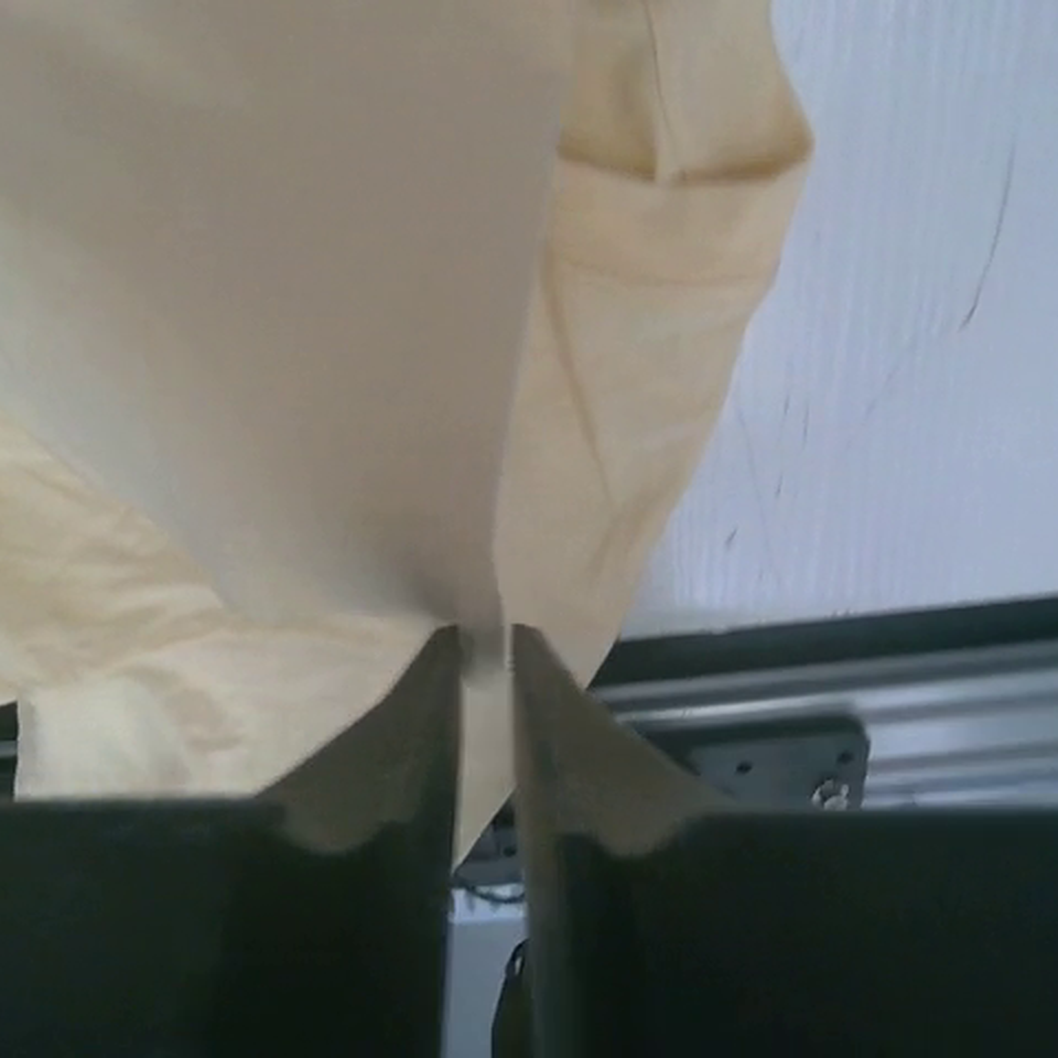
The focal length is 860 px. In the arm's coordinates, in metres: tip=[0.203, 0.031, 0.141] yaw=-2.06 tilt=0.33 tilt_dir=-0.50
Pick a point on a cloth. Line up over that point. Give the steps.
Cloth: at (272, 331)
Where the gripper would land: (486, 382)
Error right in the image ≈ -0.060 m
Error up in the image ≈ 0.017 m
Image right, in the arm's axes = (cos(yaw), sin(yaw)) = (cos(-2.06), sin(-2.06)) = (-0.470, -0.883)
Image up, in the arm's axes = (-sin(yaw), cos(yaw)) = (0.883, -0.470)
Move = error right · image right + error up · image up = -0.060 · (-0.470, -0.883) + 0.017 · (0.883, -0.470) = (0.043, 0.045) m
New position = tip + move = (0.203, 0.031) + (0.043, 0.045) = (0.246, 0.076) m
Length of the move = √(0.043² + 0.045²) = 0.062 m
Lined up before the move (within 0.02 m)? 0.062 ≥ 0.02, so no
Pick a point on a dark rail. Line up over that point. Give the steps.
Dark rail: at (931, 686)
Where the gripper would land: (486, 382)
Error right in the image ≈ 0.172 m
Error up in the image ≈ -0.131 m
Image right, in the arm's axes = (cos(yaw), sin(yaw)) = (cos(-2.06), sin(-2.06)) = (-0.470, -0.883)
Image up, in the arm's axes = (-sin(yaw), cos(yaw)) = (0.883, -0.470)
Move = error right · image right + error up · image up = 0.172 · (-0.470, -0.883) + (-0.131) · (0.883, -0.470) = (-0.197, -0.090) m
New position = tip + move = (0.203, 0.031) + (-0.197, -0.090) = (0.006, -0.059) m
Length of the move = √((-0.197)² + (-0.090)²) = 0.217 m
Lined up before the move (within 0.02 m)? 0.217 ≥ 0.02, so no
